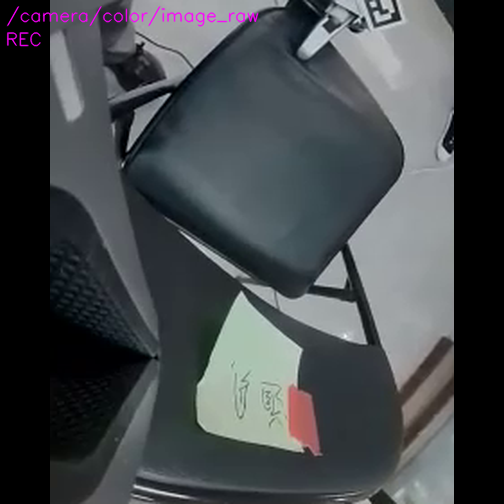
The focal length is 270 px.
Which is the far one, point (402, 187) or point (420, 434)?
point (420, 434)
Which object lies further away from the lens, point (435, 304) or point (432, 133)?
point (435, 304)
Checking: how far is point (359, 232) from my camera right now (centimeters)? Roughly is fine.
103 centimeters
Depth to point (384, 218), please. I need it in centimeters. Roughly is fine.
105 centimeters
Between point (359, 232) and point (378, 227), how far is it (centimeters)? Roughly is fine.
9 centimeters
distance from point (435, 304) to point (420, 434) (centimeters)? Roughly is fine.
95 centimeters
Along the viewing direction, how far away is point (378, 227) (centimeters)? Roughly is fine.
105 centimeters
